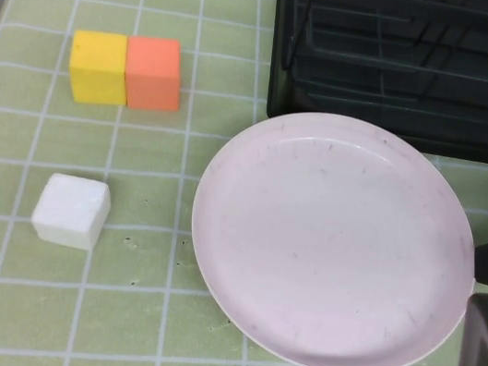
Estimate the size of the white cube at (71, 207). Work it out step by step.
Physical span: about 4.3 cm
Opposite edges: (62, 245), (79, 177)
Span in pixels = sqrt((79 - 62)^2 + (245 - 177)^2) = 70 px
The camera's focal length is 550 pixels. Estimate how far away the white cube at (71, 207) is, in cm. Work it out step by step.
Depth = focal length * physical span / span in pixels = 550 * 4.3 / 70 = 33.8 cm
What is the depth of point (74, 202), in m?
0.33
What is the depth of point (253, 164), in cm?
40.6
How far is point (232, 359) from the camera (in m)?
0.33
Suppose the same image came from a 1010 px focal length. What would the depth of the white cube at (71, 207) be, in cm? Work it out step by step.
Depth = focal length * physical span / span in pixels = 1010 * 4.3 / 70 = 62.0 cm
